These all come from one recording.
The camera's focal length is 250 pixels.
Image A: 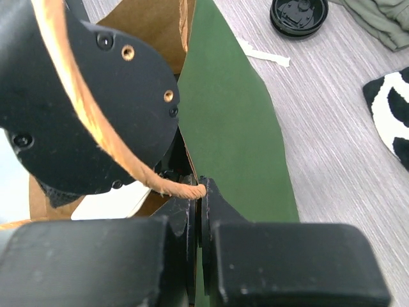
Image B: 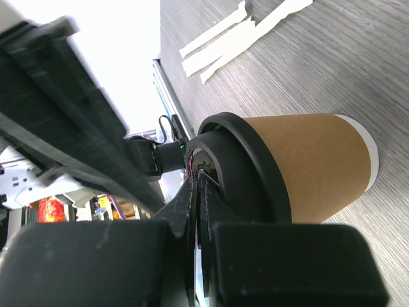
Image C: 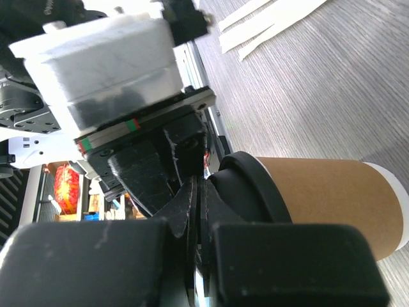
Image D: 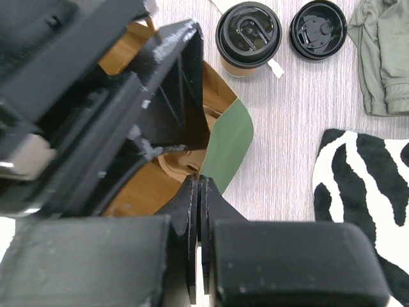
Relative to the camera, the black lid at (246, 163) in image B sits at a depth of 0.117 metres.
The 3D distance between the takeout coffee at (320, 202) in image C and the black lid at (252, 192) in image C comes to 0.034 metres.
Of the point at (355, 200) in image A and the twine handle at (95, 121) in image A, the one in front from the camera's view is the twine handle at (95, 121) in image A.
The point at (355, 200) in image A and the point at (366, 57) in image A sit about 0.231 metres from each other.
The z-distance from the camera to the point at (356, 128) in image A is 0.381 metres.
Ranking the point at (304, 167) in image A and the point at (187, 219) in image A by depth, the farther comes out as the point at (304, 167) in image A.
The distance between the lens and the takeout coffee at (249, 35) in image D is 0.324 metres.
